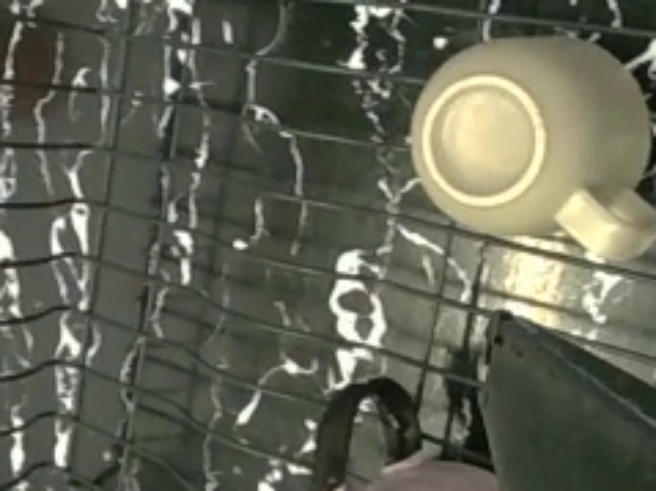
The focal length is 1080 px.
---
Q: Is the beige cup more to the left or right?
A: right
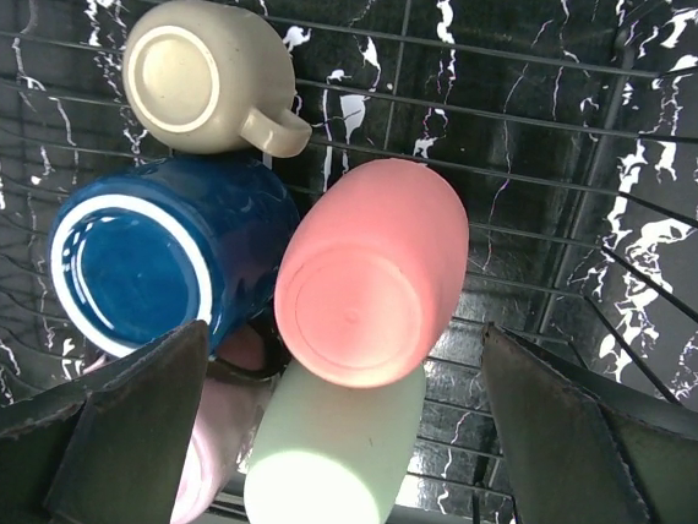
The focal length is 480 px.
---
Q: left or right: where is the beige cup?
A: left
